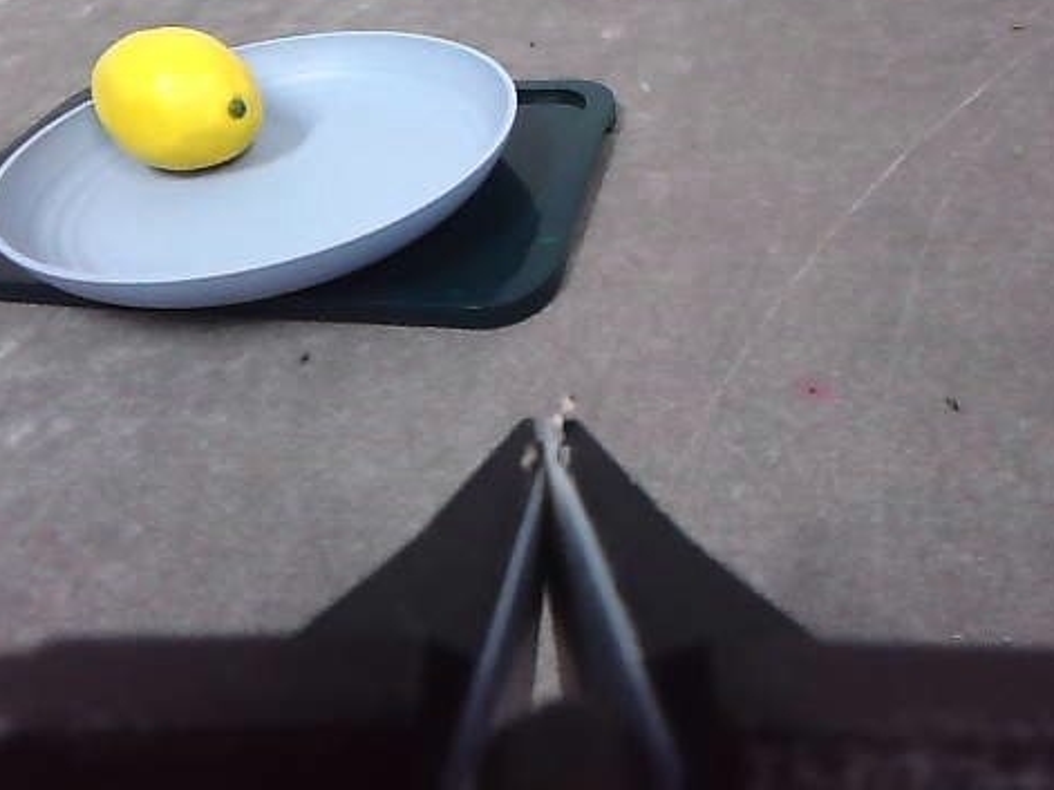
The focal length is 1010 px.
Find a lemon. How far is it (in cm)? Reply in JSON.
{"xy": [175, 95], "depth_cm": 38.4}
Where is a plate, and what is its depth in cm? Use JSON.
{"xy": [383, 130], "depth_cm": 42.2}
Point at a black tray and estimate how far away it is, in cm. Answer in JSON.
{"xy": [488, 265], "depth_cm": 34.6}
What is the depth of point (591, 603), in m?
0.094
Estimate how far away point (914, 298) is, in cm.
31.5
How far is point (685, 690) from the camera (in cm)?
6.3
